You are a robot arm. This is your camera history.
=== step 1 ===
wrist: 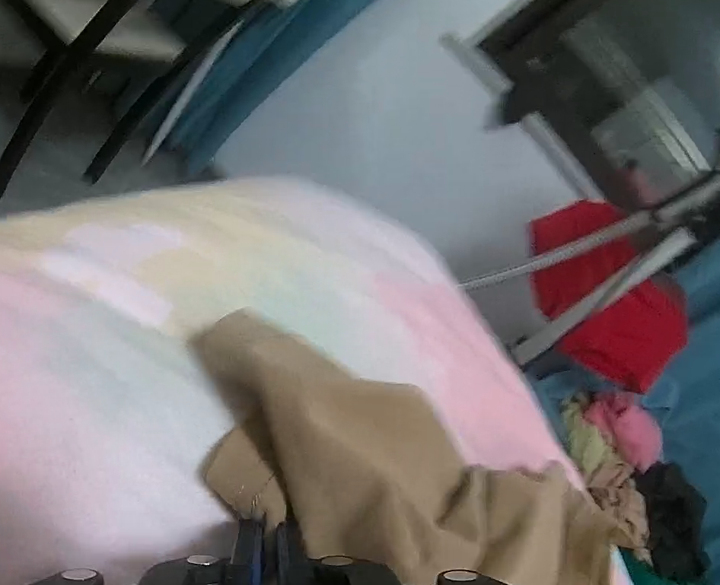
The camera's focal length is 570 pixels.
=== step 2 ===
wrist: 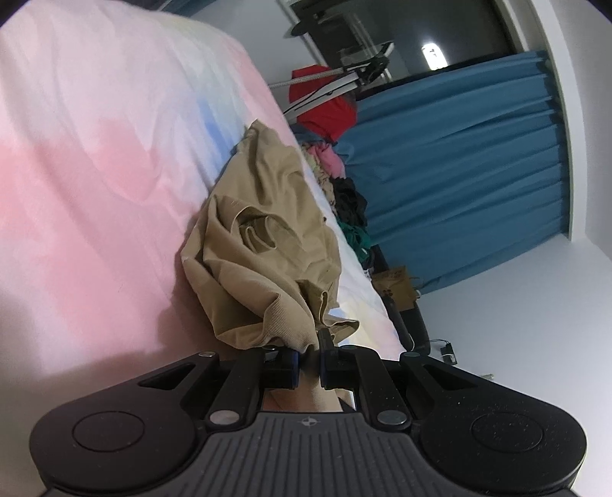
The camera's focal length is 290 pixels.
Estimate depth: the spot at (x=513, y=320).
Maybe 1.64 meters.
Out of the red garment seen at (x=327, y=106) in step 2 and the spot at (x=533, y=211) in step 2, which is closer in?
The nearer one is the red garment seen at (x=327, y=106) in step 2.
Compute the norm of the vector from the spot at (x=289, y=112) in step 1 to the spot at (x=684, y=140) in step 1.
1.11 meters
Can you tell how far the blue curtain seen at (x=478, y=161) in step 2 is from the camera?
About 1.56 meters from the camera.
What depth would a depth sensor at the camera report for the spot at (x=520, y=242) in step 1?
Depth: 1.44 meters.
